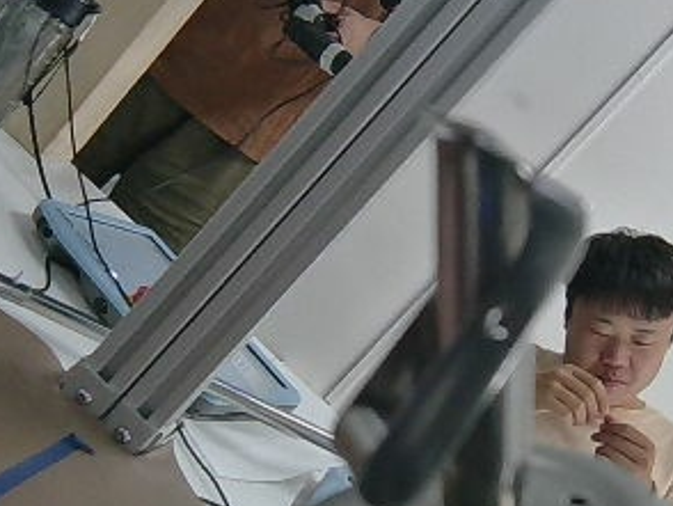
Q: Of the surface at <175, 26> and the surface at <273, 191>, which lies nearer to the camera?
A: the surface at <273, 191>
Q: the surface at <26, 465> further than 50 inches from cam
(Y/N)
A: N
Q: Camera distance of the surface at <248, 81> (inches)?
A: 65.9 inches
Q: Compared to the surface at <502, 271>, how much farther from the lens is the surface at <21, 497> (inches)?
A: 15.0 inches
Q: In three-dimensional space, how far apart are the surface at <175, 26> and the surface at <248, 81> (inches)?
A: 14.0 inches
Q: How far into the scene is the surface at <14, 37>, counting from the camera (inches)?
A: 42.0 inches
